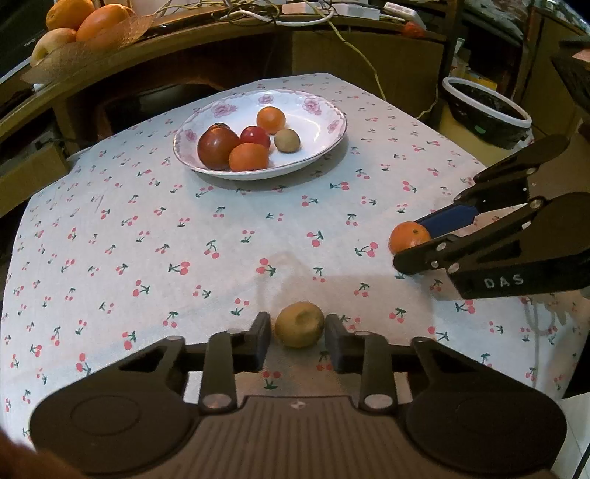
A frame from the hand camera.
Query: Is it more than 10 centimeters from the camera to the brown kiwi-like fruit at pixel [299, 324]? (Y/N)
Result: Y
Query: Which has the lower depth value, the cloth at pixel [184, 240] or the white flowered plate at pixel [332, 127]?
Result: Between the cloth at pixel [184, 240] and the white flowered plate at pixel [332, 127], the one closer to the camera is the cloth.
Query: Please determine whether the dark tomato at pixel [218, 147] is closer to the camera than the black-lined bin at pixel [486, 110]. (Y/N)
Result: Y
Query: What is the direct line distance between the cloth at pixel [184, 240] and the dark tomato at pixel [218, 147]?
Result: The dark tomato at pixel [218, 147] lies at a distance from the cloth at pixel [184, 240] of about 9 centimeters.
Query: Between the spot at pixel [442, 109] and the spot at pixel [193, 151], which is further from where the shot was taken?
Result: Ranking the spot at pixel [193, 151] and the spot at pixel [442, 109] by depth, the farther comes out as the spot at pixel [442, 109].
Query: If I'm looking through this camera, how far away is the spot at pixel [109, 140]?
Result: From the lens, the spot at pixel [109, 140] is about 32 centimeters away.
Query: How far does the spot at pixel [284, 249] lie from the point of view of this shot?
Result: From the viewpoint of this photo, the spot at pixel [284, 249] is 20 centimeters away.
